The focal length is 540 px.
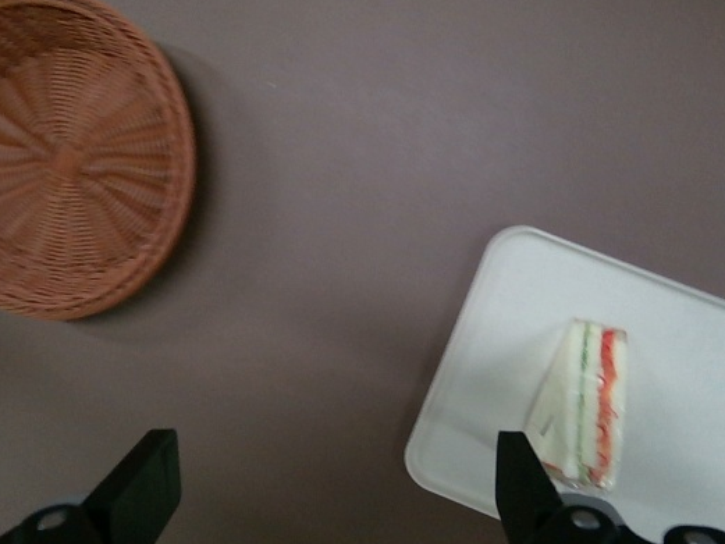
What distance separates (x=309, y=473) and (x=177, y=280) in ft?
0.76

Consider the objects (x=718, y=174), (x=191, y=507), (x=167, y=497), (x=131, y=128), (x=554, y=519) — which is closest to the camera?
(x=554, y=519)

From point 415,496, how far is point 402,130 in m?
0.35

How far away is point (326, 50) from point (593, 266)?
31.1cm

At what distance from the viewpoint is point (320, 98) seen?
0.50m

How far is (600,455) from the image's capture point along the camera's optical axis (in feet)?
1.36

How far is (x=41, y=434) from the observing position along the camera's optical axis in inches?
22.97

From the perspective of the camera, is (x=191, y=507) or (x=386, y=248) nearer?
(x=386, y=248)

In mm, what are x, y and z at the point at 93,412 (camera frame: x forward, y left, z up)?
(570, 279, -146)

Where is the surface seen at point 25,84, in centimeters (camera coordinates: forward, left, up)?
(53.1, 32.7, 18.3)

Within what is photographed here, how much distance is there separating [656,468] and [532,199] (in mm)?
269

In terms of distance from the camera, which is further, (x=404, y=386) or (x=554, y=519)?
(x=404, y=386)

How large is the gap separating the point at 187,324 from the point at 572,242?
0.38m

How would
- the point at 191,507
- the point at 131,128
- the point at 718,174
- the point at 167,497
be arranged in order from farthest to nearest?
the point at 191,507
the point at 131,128
the point at 718,174
the point at 167,497

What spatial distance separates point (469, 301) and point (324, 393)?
0.545ft

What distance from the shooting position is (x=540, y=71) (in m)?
0.47

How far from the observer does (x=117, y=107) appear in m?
0.52

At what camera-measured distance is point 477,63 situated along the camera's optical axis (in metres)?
0.47

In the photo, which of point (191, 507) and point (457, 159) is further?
point (191, 507)

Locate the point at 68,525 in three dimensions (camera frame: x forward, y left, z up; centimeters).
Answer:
(10.7, 5.7, -4.9)

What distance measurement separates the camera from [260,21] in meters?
0.50

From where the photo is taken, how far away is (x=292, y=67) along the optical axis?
0.50m

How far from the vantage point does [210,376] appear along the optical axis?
0.55 metres
